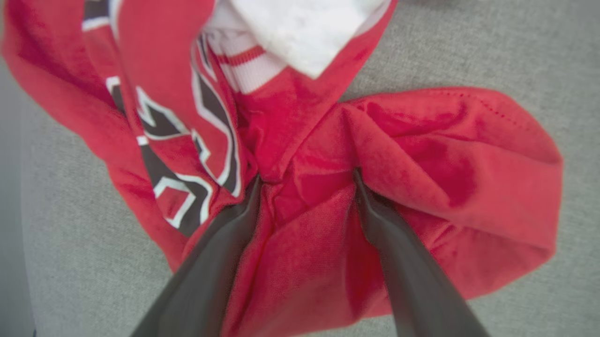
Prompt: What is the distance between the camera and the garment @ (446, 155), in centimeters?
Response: 8 cm

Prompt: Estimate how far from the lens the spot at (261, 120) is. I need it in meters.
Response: 0.09 m

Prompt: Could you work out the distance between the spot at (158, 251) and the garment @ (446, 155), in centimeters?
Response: 13 cm

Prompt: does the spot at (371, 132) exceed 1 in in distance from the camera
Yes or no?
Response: yes

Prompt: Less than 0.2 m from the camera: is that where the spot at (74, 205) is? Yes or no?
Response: yes

